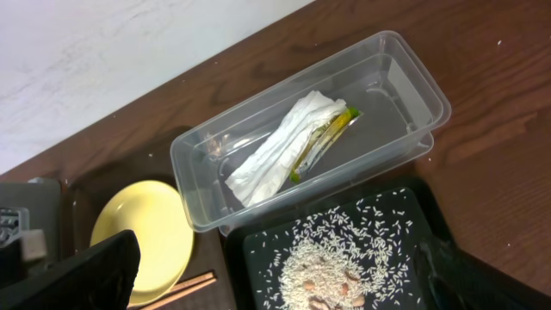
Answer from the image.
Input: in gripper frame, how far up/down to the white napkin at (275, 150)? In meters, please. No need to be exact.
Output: Move the gripper 0.10 m down.
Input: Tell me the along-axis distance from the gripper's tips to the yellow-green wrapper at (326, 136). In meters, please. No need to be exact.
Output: 0.29 m in the pointing direction.
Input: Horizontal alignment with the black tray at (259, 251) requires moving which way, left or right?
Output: It's left for the black tray at (259, 251).
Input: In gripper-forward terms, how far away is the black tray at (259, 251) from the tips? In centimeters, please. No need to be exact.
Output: 23 cm more.
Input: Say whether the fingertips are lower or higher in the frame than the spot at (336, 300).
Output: In the frame, the fingertips appear higher than the spot at (336, 300).
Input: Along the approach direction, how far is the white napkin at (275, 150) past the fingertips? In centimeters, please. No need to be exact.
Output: Something like 31 cm.
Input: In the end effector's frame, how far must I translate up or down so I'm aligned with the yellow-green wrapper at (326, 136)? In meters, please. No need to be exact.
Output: Move 0.07 m down.
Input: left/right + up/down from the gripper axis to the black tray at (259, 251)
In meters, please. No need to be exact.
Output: Go 0.02 m left and 0.22 m down.
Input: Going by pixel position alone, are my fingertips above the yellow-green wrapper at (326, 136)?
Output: No.
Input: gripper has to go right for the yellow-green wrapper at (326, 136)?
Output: Yes.
